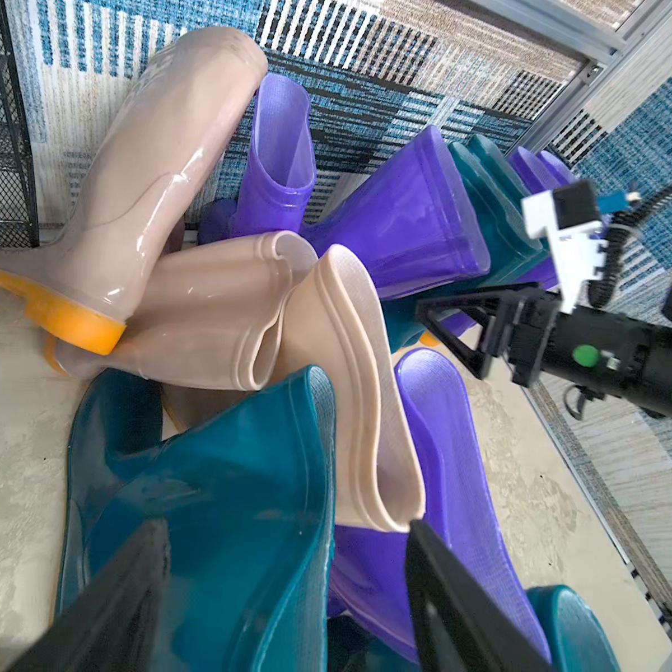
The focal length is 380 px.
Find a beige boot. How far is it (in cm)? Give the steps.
Pixel: (80, 278)
Endpoints: (32, 318), (260, 50)
Size in the image = sqrt((260 - 32)**2 + (318 - 50)**2) = 352 px
Actual size ~ 27.2 cm
Distance = focal length * actual size / size in the image = 380 * 27.2 / 352 = 29.4 cm
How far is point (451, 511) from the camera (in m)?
0.202
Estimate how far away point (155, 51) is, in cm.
39.5
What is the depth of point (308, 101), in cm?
35.4
